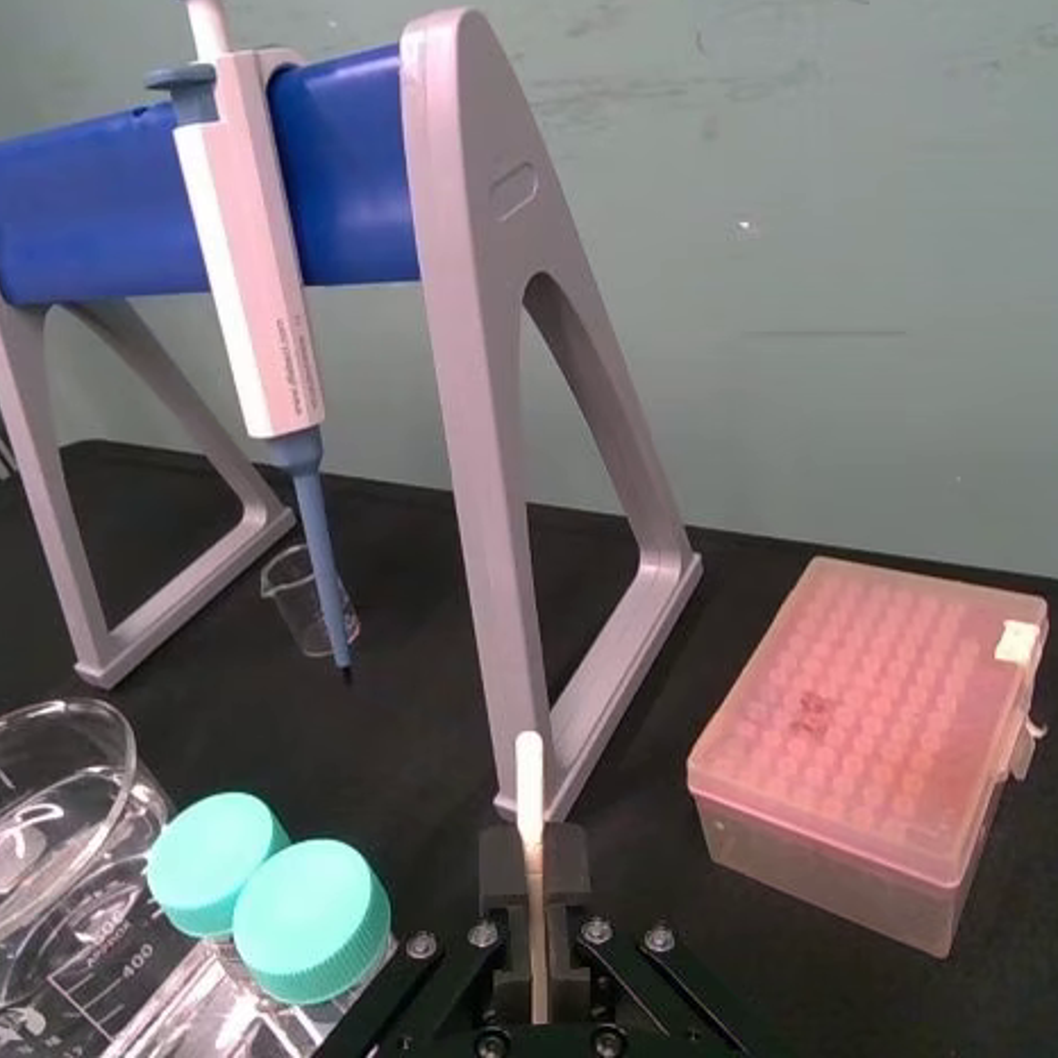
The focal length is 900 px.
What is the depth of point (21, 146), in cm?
37.8
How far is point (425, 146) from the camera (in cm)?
25.7
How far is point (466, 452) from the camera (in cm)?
29.2
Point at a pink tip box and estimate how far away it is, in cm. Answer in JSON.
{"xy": [879, 743], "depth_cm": 28.0}
